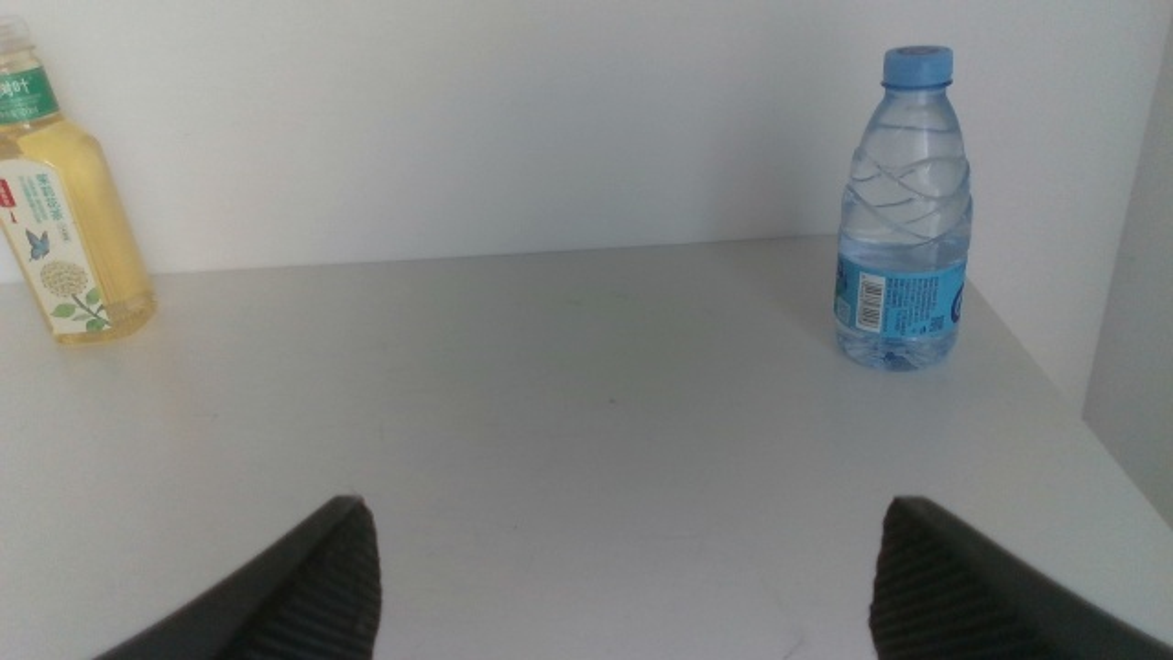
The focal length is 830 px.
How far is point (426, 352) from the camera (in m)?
0.522
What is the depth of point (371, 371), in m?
0.506
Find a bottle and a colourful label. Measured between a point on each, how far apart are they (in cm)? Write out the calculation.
Bottle: at (906, 193), depth: about 40.3 cm
Colourful label: at (893, 303), depth: about 42.0 cm
Gap across the image: about 5.3 cm
Depth gap = 42.0 - 40.3 = 1.7 cm
Total distance = sqrt(gap across the image^2 + depth gap^2) = sqrt(5.3^2 + 1.7^2) = 5.6 cm
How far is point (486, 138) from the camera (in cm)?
60.7
